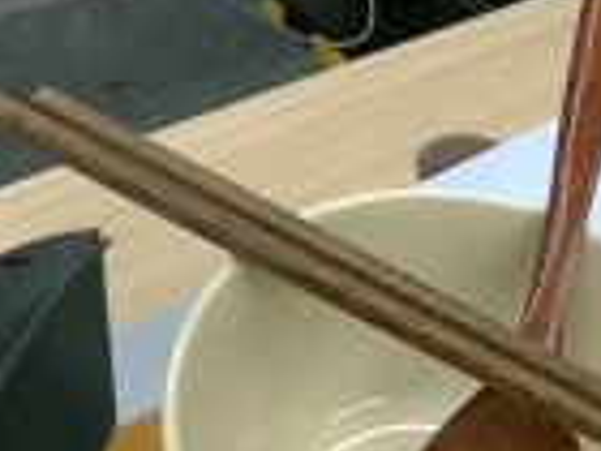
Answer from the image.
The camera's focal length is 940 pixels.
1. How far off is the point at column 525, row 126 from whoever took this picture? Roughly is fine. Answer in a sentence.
The distance from the camera to the point at column 525, row 126 comes out to 0.39 m.
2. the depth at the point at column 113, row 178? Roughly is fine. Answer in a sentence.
The photo places the point at column 113, row 178 at a depth of 0.20 m.
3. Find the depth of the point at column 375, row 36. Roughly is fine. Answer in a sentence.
From where the picture was taken, the point at column 375, row 36 is about 1.55 m away.
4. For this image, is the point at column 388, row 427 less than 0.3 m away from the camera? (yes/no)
Yes
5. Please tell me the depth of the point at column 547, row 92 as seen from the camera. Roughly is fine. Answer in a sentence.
The point at column 547, row 92 lies at roughly 0.42 m from the camera.
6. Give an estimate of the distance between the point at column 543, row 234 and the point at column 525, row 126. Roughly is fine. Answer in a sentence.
The direct distance between the point at column 543, row 234 and the point at column 525, row 126 works out to 0.19 m.
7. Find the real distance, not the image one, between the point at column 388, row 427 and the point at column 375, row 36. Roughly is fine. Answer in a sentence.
Going straight from the point at column 388, row 427 to the point at column 375, row 36 covers 1.37 m.
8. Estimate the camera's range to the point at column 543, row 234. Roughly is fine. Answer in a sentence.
From the lens, the point at column 543, row 234 is about 0.22 m away.
